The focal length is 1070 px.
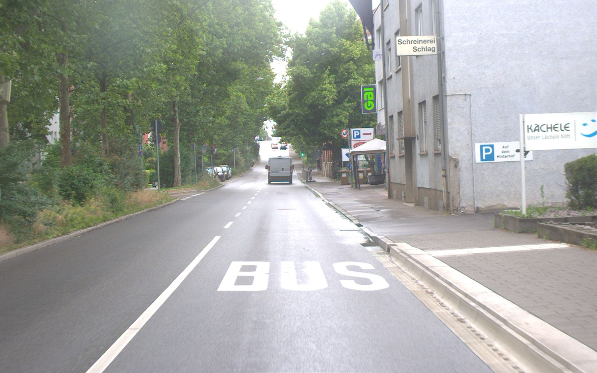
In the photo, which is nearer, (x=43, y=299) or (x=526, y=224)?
(x=43, y=299)

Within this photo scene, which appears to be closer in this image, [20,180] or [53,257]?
[53,257]

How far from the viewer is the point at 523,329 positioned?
8.86 metres

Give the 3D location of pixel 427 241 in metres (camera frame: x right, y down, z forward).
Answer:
(2.32, 1.03, 18.86)

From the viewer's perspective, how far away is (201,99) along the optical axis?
70266mm

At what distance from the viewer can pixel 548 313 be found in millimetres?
9405

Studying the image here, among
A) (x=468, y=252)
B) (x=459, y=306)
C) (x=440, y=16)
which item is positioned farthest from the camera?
(x=440, y=16)

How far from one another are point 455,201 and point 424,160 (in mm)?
6474

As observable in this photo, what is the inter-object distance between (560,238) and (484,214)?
28.5 feet

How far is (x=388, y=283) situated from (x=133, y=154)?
2577 centimetres

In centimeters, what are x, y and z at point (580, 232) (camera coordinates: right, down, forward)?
(434, 76, 1630)

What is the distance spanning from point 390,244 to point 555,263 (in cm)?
668

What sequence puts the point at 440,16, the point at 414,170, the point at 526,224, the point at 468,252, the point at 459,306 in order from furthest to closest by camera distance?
the point at 414,170
the point at 440,16
the point at 526,224
the point at 468,252
the point at 459,306

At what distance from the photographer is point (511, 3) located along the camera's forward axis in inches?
1087

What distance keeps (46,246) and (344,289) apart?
8988mm

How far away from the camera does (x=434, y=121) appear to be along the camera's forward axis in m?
32.7

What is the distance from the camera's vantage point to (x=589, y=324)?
8.73m

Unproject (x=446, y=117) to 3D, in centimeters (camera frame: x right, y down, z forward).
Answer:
(427, -182, 3022)

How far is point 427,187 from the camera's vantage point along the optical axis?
3453 centimetres

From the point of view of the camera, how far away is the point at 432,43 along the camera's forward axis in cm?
2777

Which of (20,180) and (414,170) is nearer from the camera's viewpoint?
(20,180)

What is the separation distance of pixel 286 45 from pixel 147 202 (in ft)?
138

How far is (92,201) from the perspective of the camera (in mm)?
30444
